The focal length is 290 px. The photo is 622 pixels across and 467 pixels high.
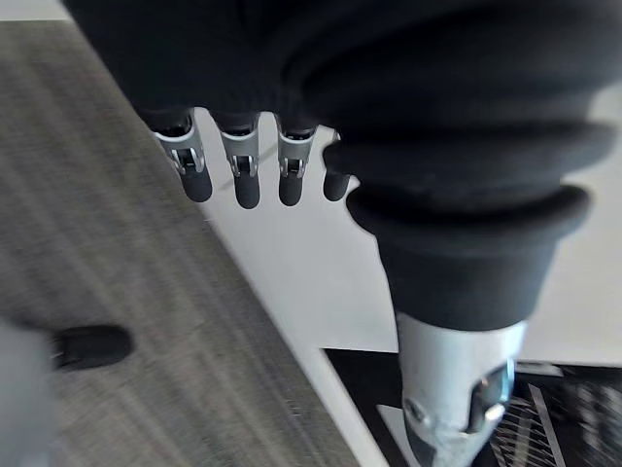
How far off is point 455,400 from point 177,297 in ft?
1.95

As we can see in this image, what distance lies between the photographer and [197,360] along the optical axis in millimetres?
593

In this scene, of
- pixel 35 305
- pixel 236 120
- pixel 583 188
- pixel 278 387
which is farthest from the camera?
pixel 278 387

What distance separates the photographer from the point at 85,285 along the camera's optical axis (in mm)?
520

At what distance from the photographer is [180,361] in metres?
0.58

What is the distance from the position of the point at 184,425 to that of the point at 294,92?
686 millimetres

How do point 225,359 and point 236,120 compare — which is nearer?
point 236,120

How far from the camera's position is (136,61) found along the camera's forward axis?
0.07 m

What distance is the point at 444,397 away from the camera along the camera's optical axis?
3.96 inches

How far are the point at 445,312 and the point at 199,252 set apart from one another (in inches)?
23.86

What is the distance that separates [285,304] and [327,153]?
0.64 m

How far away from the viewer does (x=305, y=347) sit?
27.89 inches

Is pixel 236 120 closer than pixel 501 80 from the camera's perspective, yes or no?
No

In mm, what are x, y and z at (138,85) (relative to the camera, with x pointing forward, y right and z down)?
(74, -45, -39)

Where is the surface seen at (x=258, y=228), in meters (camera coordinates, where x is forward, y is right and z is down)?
(0.645, -0.135, -0.031)

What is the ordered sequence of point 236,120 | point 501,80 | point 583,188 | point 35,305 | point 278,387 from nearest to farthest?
point 501,80 < point 583,188 < point 236,120 < point 35,305 < point 278,387

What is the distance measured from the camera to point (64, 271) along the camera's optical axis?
508 mm

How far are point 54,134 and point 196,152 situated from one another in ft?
1.89

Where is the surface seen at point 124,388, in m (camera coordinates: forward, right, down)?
(0.536, -0.355, 0.267)

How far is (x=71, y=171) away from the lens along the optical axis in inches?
20.71

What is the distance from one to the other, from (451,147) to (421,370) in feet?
0.25

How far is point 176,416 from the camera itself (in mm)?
566
